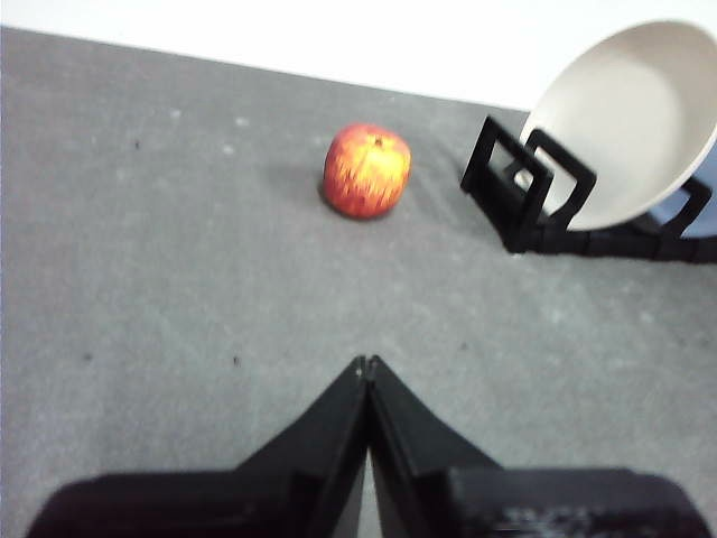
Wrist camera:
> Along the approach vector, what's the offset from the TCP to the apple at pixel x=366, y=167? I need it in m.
0.281
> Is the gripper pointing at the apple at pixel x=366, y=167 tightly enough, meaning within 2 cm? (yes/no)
yes
